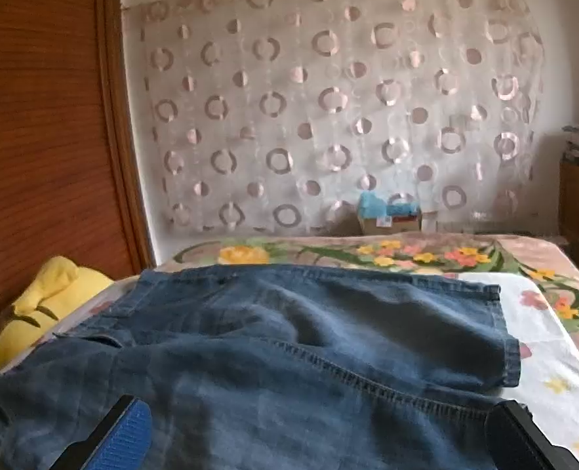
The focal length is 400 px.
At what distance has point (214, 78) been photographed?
215.7cm

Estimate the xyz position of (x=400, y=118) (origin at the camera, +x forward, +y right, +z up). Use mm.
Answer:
(2046, 583, 631)

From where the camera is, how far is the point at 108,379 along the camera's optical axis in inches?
11.99

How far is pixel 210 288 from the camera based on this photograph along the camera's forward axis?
1.854 ft

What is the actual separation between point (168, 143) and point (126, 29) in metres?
0.825

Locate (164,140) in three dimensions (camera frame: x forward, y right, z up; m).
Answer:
(2.317, -0.754, 0.579)

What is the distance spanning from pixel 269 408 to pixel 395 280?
0.908 feet

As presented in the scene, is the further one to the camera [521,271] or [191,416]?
[521,271]

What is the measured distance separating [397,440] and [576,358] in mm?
219

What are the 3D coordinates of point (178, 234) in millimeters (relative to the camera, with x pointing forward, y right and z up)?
(2488, -698, 14)

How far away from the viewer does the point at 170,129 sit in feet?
7.517

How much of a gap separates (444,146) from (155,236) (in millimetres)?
1830

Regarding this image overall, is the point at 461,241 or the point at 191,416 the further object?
the point at 461,241

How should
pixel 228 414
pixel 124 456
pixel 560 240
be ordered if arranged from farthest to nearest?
pixel 560 240 > pixel 228 414 > pixel 124 456

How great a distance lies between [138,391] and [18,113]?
99.8cm

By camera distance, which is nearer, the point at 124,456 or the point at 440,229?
the point at 124,456

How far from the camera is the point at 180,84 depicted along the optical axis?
7.215 feet

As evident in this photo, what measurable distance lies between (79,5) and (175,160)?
4.257ft

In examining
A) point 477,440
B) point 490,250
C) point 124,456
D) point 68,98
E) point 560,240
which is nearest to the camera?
point 124,456

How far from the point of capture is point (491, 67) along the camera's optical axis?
182.5 centimetres

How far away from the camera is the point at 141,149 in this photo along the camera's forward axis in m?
2.361

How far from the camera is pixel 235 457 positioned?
241mm

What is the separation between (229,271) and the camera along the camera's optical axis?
605mm
